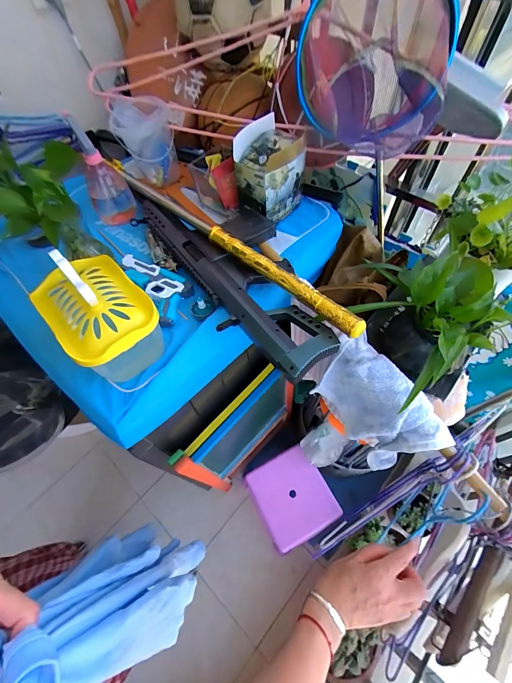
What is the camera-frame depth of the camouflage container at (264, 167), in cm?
59.5
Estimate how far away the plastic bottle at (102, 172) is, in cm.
59.5
